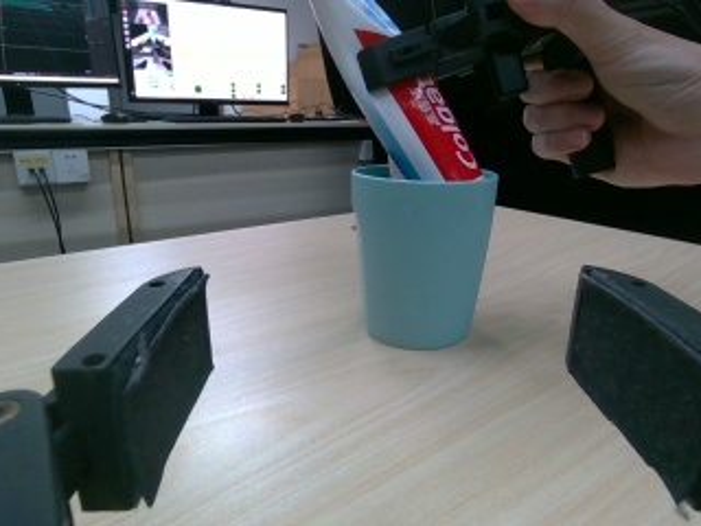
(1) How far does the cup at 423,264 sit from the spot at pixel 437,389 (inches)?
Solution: 2.6 inches
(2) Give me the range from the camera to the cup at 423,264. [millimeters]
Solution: 263 millimeters
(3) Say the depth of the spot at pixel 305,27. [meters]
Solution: 2.908 meters
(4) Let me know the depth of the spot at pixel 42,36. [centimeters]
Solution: 140.7 centimeters
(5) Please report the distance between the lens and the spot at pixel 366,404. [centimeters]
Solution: 23.2 centimeters
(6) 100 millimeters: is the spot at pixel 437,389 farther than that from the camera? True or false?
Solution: True
